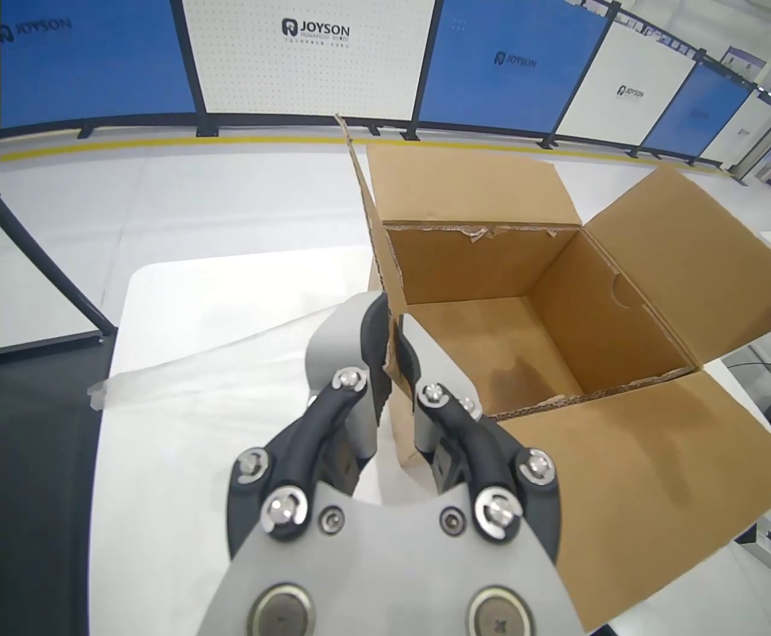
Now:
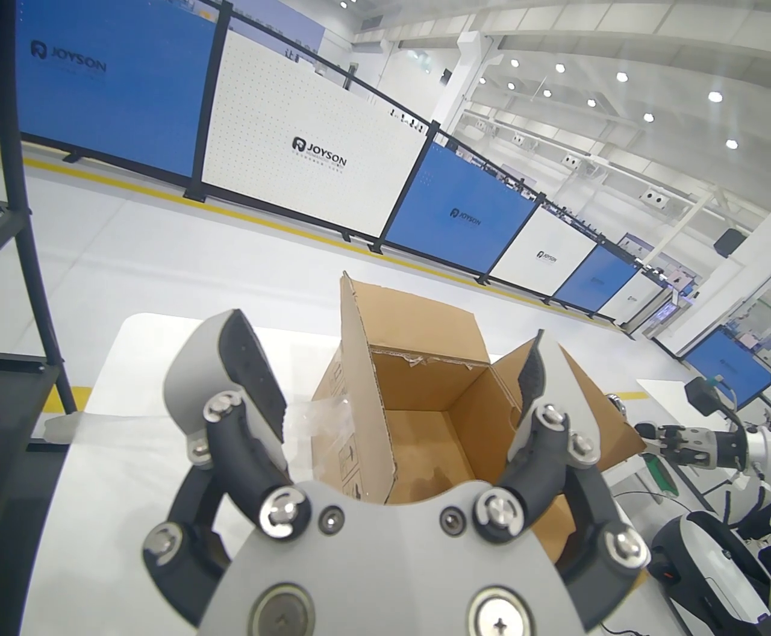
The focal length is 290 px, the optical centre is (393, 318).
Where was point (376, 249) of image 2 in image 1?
[411, 136]
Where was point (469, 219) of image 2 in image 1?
[521, 62]
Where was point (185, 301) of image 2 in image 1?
[230, 244]
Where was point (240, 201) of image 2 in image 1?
[253, 122]
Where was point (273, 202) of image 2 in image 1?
[285, 111]
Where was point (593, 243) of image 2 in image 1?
[690, 62]
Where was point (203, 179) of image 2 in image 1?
[208, 109]
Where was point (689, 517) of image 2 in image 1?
out of view
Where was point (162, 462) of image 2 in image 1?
[194, 409]
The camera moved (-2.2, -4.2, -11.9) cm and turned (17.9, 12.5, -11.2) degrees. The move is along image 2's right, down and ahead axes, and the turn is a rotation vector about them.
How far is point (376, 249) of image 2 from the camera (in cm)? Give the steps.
Match in image 1: (411, 136)
Lens distortion: small
With the camera's turn undone = (411, 136) rotated by (-17.9, -12.5, 11.2) degrees = (372, 244)
Parallax in y = 244 − 249 = -5 px, too small to triangulate
Estimated depth ≈ 275.4 cm
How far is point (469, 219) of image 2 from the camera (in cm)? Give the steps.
Match in image 1: (521, 62)
Lens distortion: too large to triangulate
Estimated depth ≈ 286.6 cm
